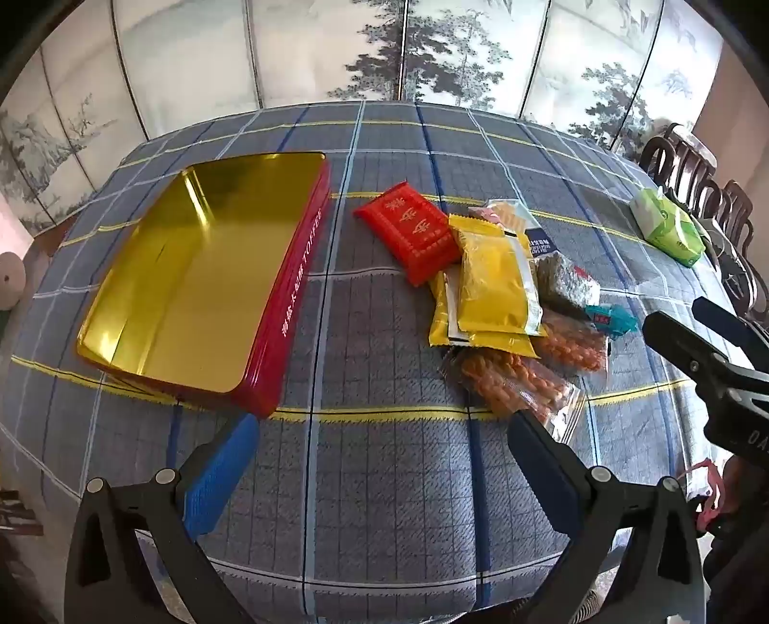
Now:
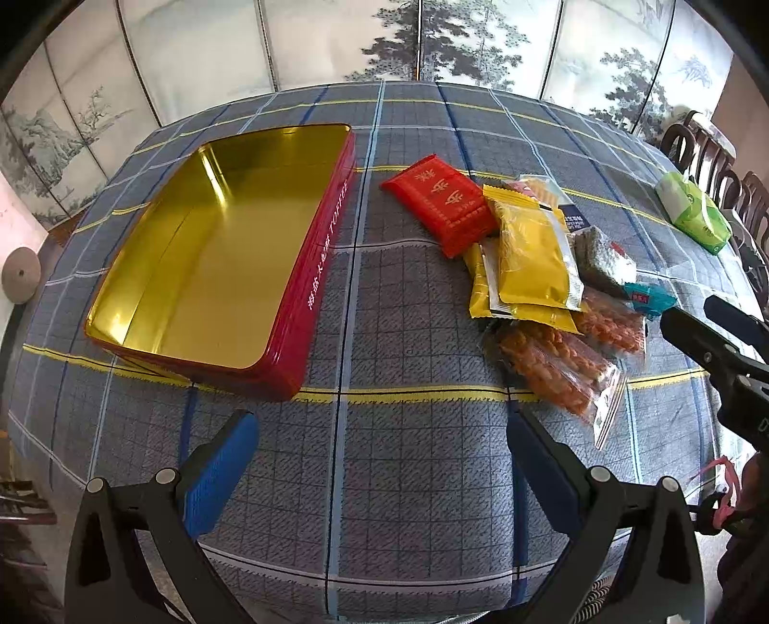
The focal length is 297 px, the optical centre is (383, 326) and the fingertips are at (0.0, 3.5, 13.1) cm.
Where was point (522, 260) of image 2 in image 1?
[482, 288]
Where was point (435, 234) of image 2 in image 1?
[402, 263]
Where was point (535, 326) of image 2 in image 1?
[493, 351]
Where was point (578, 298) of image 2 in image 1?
[537, 323]
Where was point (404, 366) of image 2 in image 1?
[370, 388]
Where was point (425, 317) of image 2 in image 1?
[390, 343]
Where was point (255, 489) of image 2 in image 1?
[236, 499]
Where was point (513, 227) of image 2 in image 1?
[474, 256]
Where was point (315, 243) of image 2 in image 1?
[287, 275]
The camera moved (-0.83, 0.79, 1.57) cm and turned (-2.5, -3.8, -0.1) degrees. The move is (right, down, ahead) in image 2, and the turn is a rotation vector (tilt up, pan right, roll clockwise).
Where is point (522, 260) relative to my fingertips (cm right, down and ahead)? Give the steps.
Match in image 1: (482, 288)
Lens distortion: too large to triangulate
Depth ≈ 16.0 cm
Right of the camera ≈ 8.3 cm
Down from the camera ≈ -4.0 cm
From the fingertips = (right, down, depth) - fingertips = (8.3, -4.0, 16.0) - (0.0, 3.5, 13.1) = (8.3, -7.5, 2.9) cm
Would the fingertips close on that exact spot? no
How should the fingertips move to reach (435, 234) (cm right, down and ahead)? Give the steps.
Match in image 1: (402, 263)
Lens distortion: too large to triangulate
Depth ≈ 20.5 cm
Right of the camera ≈ 3.8 cm
Down from the camera ≈ -6.6 cm
From the fingertips = (right, down, depth) - fingertips = (3.8, -6.6, 20.5) - (0.0, 3.5, 13.1) = (3.8, -10.1, 7.4) cm
Would the fingertips close on that exact spot? no
